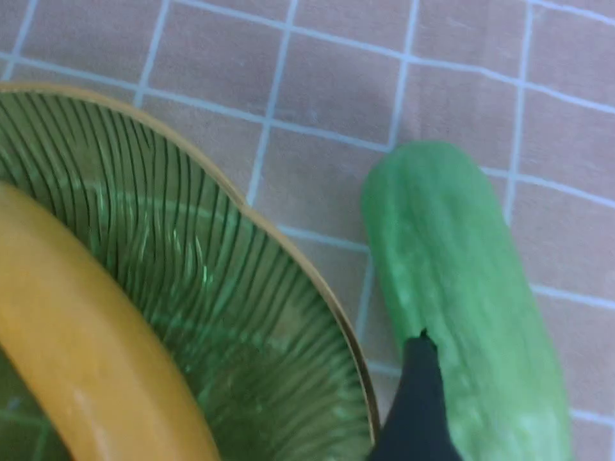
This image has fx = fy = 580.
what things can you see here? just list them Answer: ribbed green bowl, yellow-orange long object, green cucumber-like object, grid-patterned cloth, dark gripper tip
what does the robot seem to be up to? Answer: probably reaching for the green object beside the bowl
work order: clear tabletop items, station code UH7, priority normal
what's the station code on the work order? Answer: the station code is UH7.
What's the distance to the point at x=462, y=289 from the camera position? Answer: 0.168 metres
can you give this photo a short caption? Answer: produce-like items and a bowl on a checked cloth
